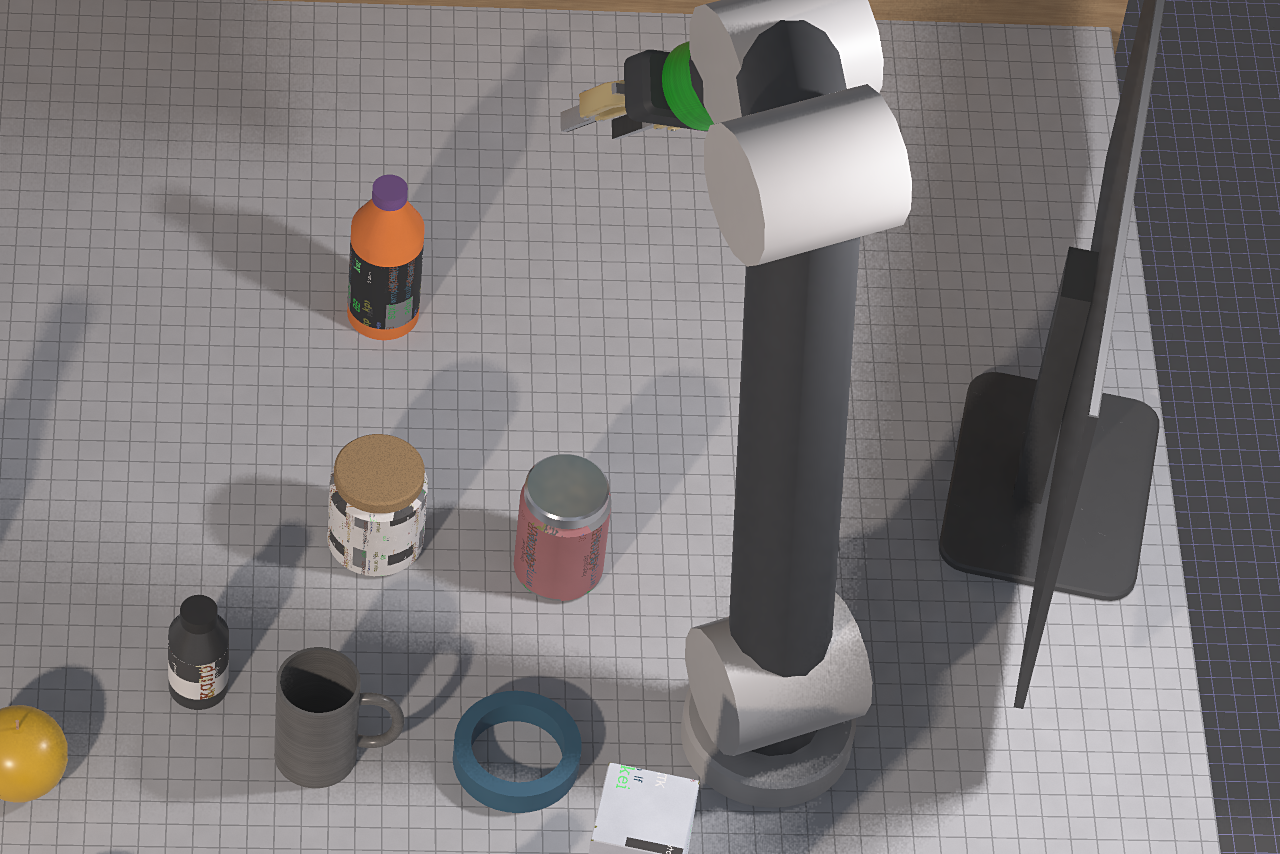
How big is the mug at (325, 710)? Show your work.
Real size ~ 9.1 cm
Edge pixels: (274, 750), (360, 684)
Apparent size = sqrt((360 - 274)**2 + (750 - 684)**2) = 108 px
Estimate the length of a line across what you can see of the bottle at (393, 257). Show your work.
Real size ~ 6.2 cm
Edge pixels: (350, 255), (422, 259)
Apparent size = sqrt((422 - 350)**2 + (259 - 255)**2) = 72 px
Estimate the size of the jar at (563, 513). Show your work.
Real size ~ 12.8 cm
Edge pixels: (555, 600), (570, 454)
Apparent size = sqrt((570 - 555)**2 + (600 - 454)**2) = 147 px
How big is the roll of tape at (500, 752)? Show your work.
Real size ~ 10.3 cm
Edge pixels: (453, 752), (580, 752)
Apparent size = 580 - 453 = 127 px
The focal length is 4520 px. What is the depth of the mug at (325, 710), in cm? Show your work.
Distance = focal length * real size / apparent size = 4520 * 9.1 / 108 = 380.9 cm
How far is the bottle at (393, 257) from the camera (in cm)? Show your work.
Distance = focal length * real size / apparent size = 4520 * 6.2 / 72 = 389.2 cm
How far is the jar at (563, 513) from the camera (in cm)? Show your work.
Distance = focal length * real size / apparent size = 4520 * 12.8 / 147 = 393.6 cm
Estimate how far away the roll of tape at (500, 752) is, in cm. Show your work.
Distance = focal length * real size / apparent size = 4520 * 10.3 / 127 = 366.6 cm
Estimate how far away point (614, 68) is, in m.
4.157
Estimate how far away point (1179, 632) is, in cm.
380.8
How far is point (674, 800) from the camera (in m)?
3.412
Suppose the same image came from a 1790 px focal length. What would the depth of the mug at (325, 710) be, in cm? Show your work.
Distance = focal length * real size / apparent size = 1790 * 9.1 / 108 = 150.8 cm
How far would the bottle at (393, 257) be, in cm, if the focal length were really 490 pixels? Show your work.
Distance = focal length * real size / apparent size = 490 * 6.2 / 72 = 42.2 cm
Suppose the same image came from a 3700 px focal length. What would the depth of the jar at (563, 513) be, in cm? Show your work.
Distance = focal length * real size / apparent size = 3700 * 12.8 / 147 = 322.2 cm
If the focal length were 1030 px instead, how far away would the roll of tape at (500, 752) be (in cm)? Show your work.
Distance = focal length * real size / apparent size = 1030 * 10.3 / 127 = 83.5 cm
